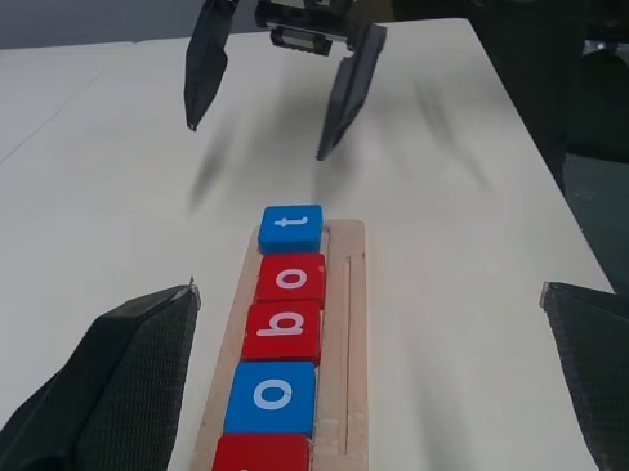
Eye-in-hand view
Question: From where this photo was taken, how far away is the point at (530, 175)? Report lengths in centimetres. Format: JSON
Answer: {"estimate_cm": 30.6}

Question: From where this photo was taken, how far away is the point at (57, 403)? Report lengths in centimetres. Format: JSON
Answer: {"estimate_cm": 6.4}

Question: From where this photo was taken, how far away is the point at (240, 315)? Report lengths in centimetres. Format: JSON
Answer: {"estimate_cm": 22.6}

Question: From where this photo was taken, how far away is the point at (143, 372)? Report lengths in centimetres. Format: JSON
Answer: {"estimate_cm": 7.7}

